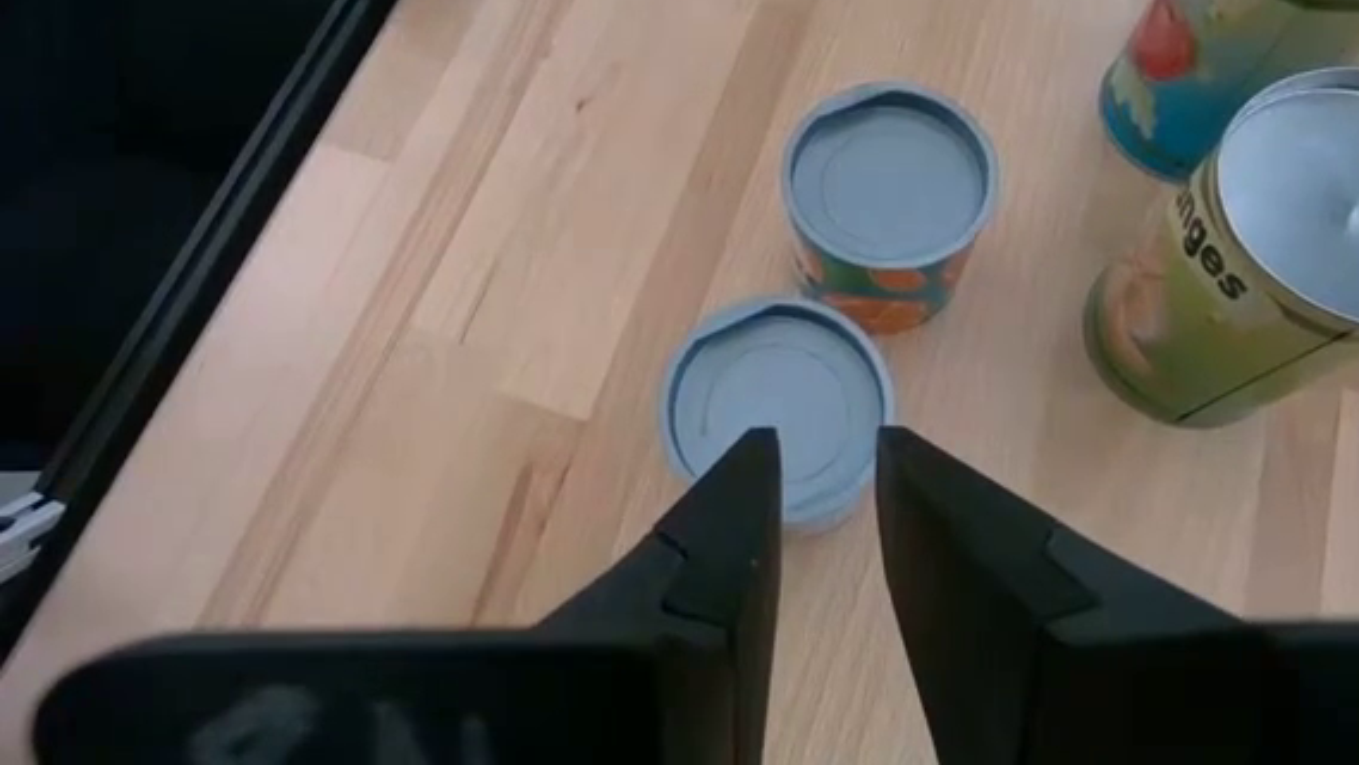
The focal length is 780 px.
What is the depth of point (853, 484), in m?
0.207
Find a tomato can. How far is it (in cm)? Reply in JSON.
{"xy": [889, 182], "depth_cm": 24.1}
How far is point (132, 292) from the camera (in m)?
0.503
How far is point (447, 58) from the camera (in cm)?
39.2
